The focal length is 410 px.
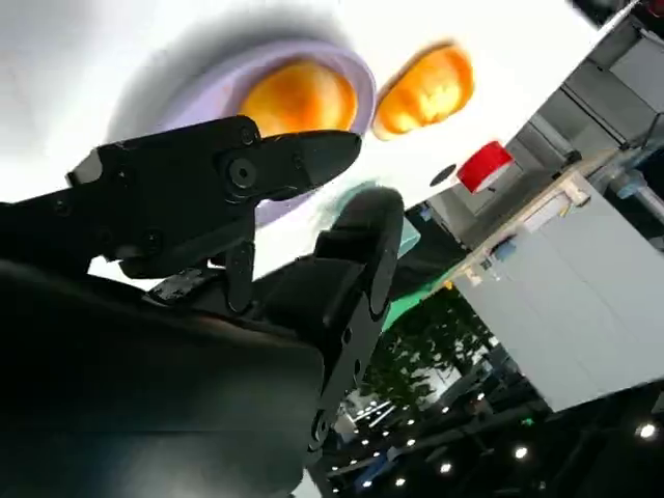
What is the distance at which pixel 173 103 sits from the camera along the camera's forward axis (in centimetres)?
21.5

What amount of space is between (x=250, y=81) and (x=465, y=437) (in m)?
4.72

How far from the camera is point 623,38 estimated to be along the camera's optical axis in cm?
209.2

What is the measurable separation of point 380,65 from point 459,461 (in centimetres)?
476.0

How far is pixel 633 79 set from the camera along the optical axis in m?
2.12

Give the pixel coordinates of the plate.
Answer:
(219, 99)

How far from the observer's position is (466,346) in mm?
3933

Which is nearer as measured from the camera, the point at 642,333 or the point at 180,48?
the point at 180,48

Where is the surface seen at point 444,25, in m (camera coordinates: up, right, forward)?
(0.188, 0.093, 0.333)

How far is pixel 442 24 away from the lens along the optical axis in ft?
1.08

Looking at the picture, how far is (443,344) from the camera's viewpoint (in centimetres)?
399.0

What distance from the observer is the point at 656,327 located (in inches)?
76.04

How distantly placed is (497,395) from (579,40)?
4.21m

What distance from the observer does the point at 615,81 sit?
2.16 meters

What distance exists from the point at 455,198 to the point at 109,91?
7.291 ft

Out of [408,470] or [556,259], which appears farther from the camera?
[408,470]

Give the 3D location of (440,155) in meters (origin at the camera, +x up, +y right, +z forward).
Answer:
(0.148, 0.163, 0.611)
